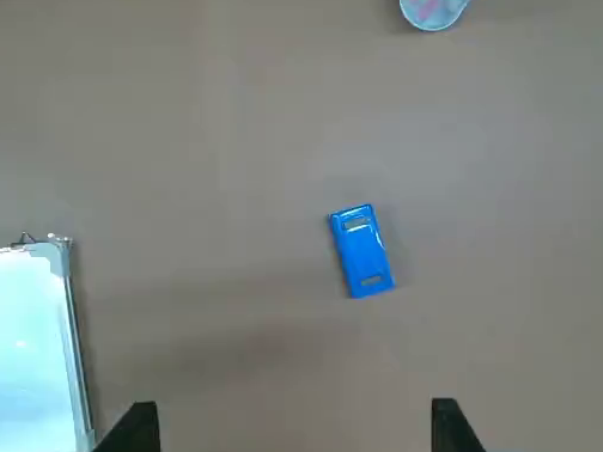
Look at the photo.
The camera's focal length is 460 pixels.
* **the blue eraser at (x=360, y=250) depth (from camera) (centimetres):** 55.9
* **the blue eraser at (x=360, y=250) horizontal offset from tool tip (centimetres; positive means right):** 5.0
